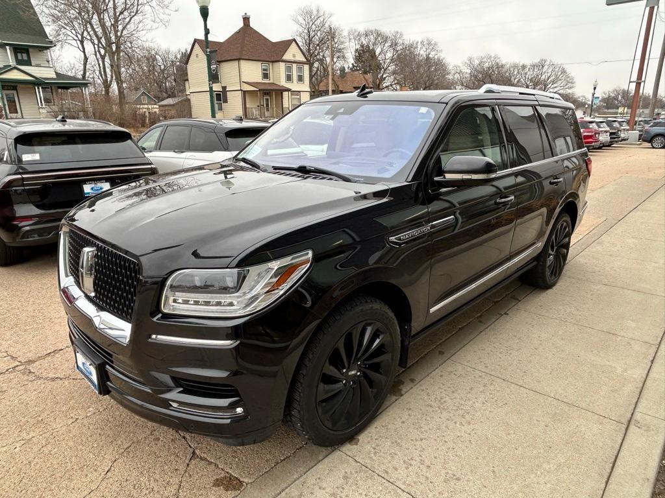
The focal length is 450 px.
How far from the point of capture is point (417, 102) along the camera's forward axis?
313 centimetres

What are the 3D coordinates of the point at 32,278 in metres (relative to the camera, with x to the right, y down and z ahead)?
(-3.26, 0.32, 4.92)

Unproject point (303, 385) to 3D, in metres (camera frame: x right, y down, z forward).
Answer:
(-0.13, 0.63, 2.07)

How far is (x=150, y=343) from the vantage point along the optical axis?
1.88 meters

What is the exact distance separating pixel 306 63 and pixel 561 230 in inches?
1946

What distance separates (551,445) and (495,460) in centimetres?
38

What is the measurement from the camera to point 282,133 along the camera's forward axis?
3.62 metres

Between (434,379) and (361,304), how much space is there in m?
1.22

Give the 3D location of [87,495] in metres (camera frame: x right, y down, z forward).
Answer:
(-1.16, 1.17, 2.14)

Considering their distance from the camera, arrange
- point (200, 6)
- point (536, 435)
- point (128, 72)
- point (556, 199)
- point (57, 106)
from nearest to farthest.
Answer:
point (536, 435), point (556, 199), point (200, 6), point (57, 106), point (128, 72)

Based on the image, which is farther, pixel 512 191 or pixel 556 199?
pixel 556 199

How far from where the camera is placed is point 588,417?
2793mm

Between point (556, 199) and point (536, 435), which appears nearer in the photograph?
point (536, 435)

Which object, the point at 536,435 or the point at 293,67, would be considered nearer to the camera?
the point at 536,435

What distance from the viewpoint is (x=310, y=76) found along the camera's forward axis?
221ft

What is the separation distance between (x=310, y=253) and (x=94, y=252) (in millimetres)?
1040

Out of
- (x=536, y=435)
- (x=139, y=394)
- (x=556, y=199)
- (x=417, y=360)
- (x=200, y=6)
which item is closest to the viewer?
(x=139, y=394)

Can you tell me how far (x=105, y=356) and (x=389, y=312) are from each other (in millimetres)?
1445

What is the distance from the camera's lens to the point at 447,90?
3.42 meters

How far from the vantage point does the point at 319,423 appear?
2256mm

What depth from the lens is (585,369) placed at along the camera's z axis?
3.32m

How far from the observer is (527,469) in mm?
2363

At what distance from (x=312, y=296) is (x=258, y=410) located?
543 mm
